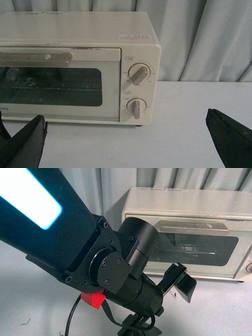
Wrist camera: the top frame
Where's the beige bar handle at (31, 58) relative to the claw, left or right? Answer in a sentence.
The side of the gripper that the beige bar handle at (31, 58) is on is the left.
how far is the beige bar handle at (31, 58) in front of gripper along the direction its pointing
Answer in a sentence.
The approach depth from the fingertips to the beige bar handle at (31, 58) is about 20.8 cm.
